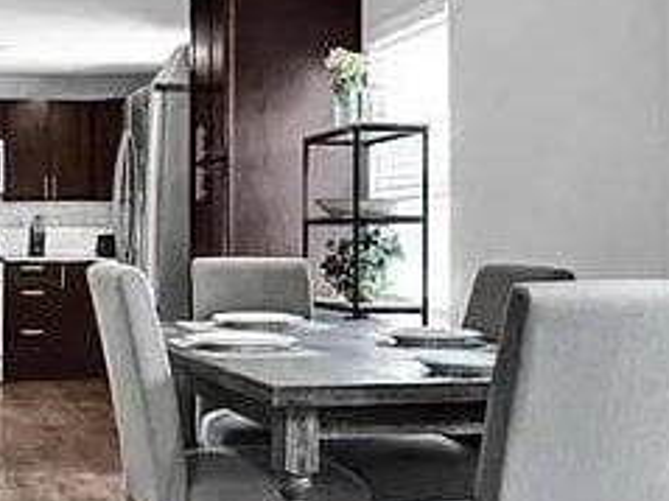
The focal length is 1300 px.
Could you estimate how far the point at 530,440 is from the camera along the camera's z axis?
7.05 feet

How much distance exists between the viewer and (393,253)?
4879 mm

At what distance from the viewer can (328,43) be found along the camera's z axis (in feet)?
18.6

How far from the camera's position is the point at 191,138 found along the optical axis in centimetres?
638

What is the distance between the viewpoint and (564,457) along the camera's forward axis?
7.15 ft

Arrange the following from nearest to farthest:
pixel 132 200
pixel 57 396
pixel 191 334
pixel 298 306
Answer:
1. pixel 191 334
2. pixel 298 306
3. pixel 132 200
4. pixel 57 396

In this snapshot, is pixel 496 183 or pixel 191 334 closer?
pixel 191 334

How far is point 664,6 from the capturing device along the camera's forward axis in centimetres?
351

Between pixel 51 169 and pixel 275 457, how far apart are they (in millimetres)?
7286

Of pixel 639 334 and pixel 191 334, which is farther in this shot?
pixel 191 334

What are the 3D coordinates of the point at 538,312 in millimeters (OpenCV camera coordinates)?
(313, 96, 2097)

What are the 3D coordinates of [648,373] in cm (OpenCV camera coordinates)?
(50, 20, 220)

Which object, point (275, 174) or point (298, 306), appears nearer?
point (298, 306)

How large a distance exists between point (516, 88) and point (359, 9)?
1538mm

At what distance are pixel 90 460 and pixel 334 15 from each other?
7.42 feet

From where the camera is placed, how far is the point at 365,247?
15.9ft

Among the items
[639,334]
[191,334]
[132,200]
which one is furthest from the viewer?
[132,200]

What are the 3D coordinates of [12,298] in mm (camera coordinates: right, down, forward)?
(-2263, 339, 8979)

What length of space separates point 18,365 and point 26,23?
8.94ft

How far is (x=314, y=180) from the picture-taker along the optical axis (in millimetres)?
5617

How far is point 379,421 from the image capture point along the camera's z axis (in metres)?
2.48

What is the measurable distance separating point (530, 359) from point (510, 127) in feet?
7.71

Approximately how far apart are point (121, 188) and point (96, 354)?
2176 mm
